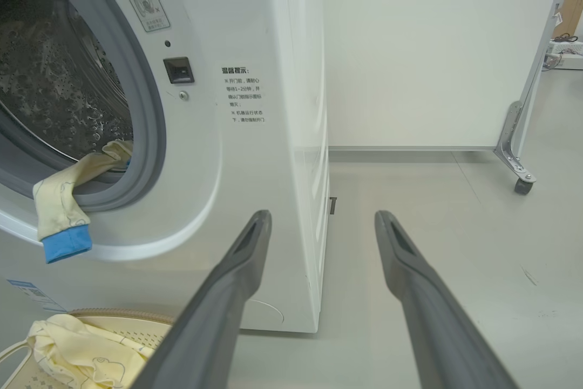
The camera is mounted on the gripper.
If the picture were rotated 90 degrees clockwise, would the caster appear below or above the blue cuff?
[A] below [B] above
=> A
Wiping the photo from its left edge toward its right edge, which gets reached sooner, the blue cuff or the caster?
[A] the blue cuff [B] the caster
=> A
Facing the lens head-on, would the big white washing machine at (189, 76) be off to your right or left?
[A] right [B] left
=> A
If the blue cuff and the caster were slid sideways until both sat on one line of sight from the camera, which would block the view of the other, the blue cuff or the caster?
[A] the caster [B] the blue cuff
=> B
